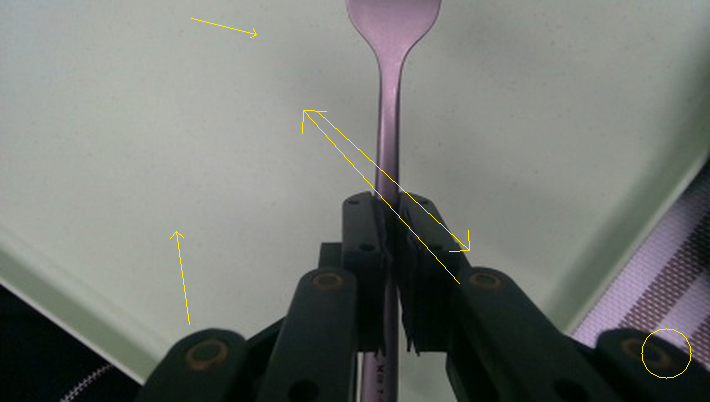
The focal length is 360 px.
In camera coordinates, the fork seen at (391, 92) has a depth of 3.6in.
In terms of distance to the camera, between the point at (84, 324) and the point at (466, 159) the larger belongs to the point at (84, 324).
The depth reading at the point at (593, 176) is 5.4in.
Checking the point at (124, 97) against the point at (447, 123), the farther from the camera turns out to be the point at (124, 97).
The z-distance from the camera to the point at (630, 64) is 5.2in.
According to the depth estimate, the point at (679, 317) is 5.5in from the camera.
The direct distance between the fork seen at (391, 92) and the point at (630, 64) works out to 4.0in.
